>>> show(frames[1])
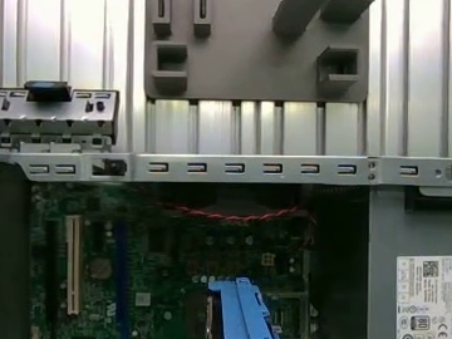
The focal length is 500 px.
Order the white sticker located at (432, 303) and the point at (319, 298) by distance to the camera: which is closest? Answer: The white sticker located at (432, 303).
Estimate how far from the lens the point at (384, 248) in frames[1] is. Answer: 0.309 m.
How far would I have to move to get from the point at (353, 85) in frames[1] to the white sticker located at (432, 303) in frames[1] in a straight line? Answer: 0.233 m.
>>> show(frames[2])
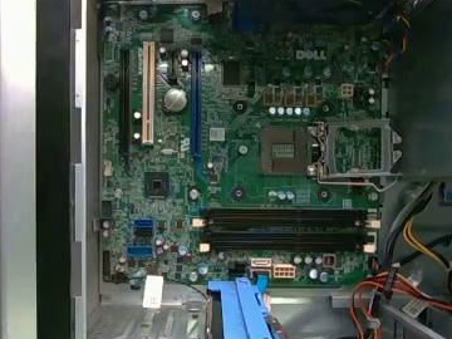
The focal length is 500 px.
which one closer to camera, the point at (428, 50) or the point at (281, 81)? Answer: The point at (428, 50).
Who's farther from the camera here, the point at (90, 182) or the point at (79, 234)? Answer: The point at (90, 182).
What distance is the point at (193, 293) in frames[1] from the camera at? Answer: 0.436 m.
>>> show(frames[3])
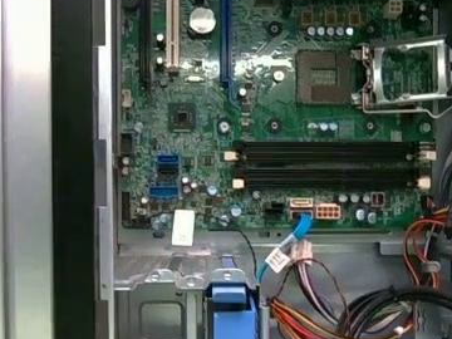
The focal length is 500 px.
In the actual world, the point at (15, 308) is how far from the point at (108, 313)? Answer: 0.206 m.
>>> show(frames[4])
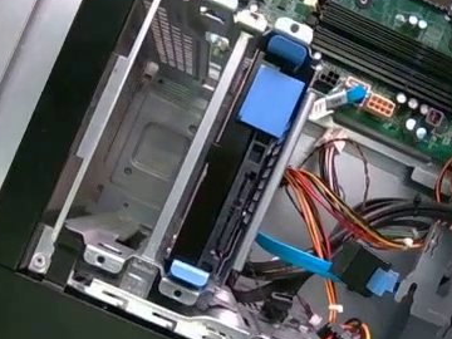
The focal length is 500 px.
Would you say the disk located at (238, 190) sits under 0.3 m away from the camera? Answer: Yes.
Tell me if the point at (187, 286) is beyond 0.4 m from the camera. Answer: No.
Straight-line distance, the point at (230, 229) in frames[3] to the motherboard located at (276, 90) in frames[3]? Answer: 0.113 m.
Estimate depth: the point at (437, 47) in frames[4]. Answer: 0.368 m.
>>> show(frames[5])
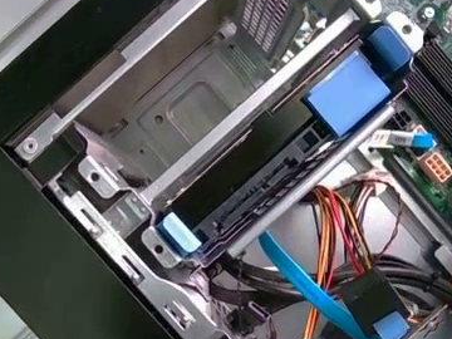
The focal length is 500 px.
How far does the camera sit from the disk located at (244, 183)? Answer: 0.192 m.
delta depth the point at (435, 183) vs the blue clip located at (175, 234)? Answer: 0.152 m.
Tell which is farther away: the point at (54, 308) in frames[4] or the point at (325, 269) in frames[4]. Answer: The point at (325, 269) in frames[4].
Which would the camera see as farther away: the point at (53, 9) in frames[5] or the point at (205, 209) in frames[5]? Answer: The point at (53, 9) in frames[5].
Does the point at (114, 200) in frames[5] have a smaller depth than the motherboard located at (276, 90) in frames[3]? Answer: Yes.
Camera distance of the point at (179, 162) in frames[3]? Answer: 0.384 m.
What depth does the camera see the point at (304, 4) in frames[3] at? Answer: 0.396 m.
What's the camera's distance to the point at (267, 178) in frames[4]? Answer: 0.228 m.
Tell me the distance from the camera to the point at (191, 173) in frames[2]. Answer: 0.433 m.
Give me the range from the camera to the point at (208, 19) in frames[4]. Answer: 0.234 m.
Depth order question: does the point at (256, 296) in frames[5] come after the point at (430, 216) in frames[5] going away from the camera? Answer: No.
